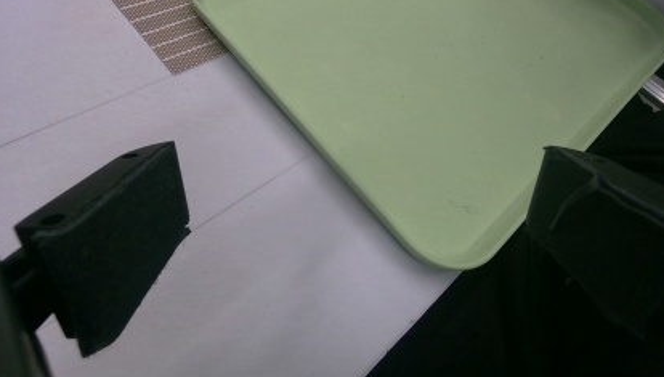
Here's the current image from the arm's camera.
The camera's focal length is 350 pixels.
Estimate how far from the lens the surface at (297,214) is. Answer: 19 cm or so.
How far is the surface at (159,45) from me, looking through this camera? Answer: Approximately 22 cm.
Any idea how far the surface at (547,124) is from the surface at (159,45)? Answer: ~28 cm
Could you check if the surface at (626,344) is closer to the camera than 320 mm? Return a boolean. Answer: True
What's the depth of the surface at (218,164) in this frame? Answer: 19 cm.
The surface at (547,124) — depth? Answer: It's about 26 cm away.
